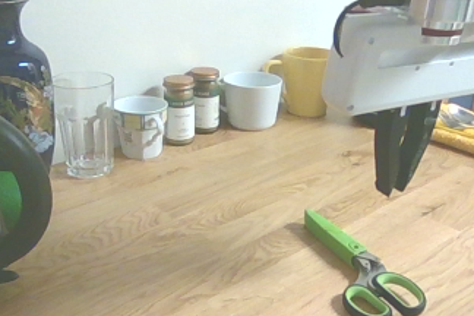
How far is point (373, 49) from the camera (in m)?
0.459
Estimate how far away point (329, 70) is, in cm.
47.9
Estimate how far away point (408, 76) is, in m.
0.495
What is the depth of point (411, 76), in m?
0.497
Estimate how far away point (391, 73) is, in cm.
48.2
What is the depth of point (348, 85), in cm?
46.3
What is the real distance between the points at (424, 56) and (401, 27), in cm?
4.7
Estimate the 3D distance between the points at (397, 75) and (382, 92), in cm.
2.0
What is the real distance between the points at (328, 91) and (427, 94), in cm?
10.1
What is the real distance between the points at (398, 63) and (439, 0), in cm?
5.8
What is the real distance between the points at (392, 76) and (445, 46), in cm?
6.5
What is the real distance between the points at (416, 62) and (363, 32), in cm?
7.0
